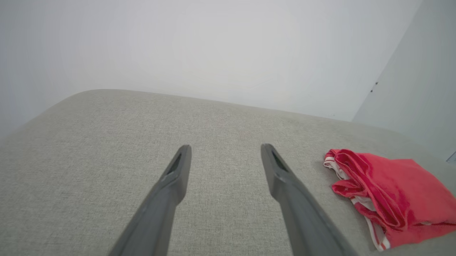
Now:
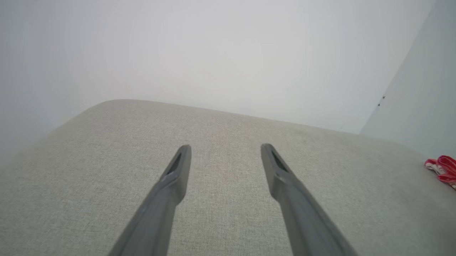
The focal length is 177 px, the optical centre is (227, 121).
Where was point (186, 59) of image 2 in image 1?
[169, 44]
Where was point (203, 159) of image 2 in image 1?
hidden
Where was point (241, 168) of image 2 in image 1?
[229, 162]
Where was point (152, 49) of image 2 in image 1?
[131, 34]
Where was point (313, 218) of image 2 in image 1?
on the gripper
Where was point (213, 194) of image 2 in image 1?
[197, 194]
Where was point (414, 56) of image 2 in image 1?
[408, 39]
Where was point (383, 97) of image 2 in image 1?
[376, 83]
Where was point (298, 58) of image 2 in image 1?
[289, 42]
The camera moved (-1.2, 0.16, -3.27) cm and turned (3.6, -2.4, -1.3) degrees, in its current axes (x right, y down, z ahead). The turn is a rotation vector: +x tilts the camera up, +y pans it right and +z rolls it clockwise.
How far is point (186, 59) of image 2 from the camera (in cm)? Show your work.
Same point in image 1: (169, 44)
Lens distortion: small
Corrected for the turn = (169, 44) rotated by (-3.6, 2.4, 1.3) degrees = (180, 57)
Shift in x = 180 − 186 = -6 px, too small to triangulate
Estimated depth ≈ 64.1 cm
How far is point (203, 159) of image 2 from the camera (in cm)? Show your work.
Same point in image 1: hidden, so can't triangulate
Estimated depth ≈ 31.6 cm
